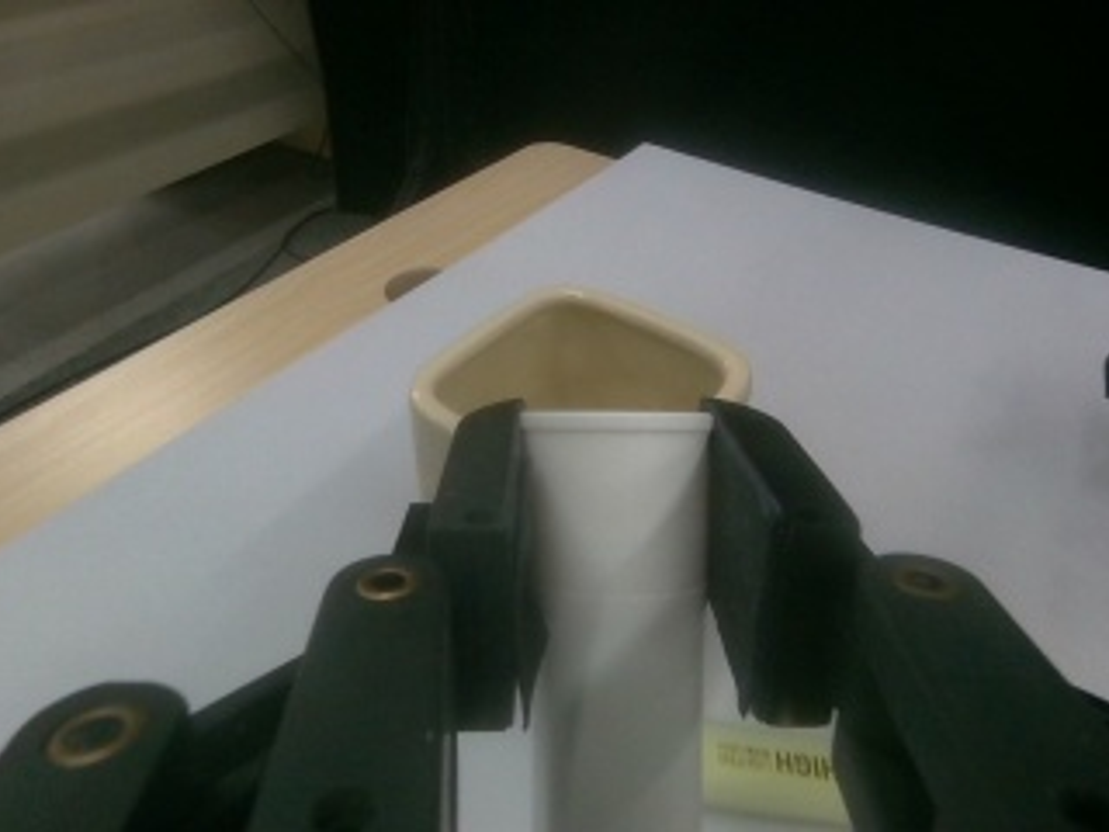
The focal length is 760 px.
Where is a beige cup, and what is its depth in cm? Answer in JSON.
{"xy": [573, 351], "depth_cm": 26.0}
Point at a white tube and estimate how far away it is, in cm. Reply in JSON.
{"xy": [615, 459], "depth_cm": 9.2}
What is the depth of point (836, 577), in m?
0.07
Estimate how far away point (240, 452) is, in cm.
34.1
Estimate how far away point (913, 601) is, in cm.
6.7
